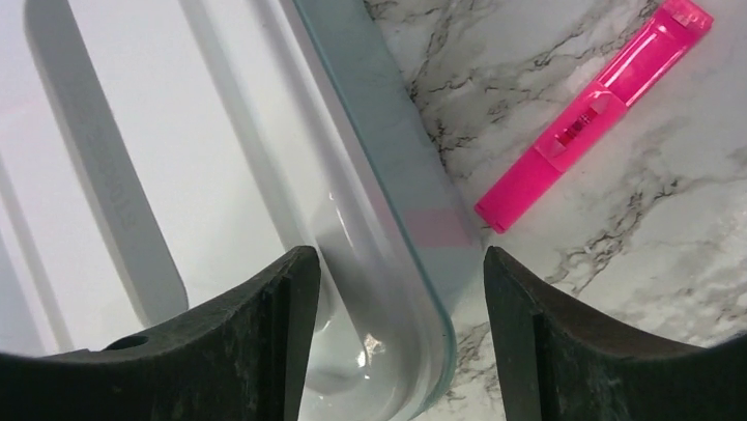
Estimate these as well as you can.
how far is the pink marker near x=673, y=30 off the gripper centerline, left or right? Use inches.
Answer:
right: 5.3 in
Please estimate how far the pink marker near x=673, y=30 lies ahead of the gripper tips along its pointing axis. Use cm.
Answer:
about 12.8 cm
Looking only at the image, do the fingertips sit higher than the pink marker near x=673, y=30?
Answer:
no
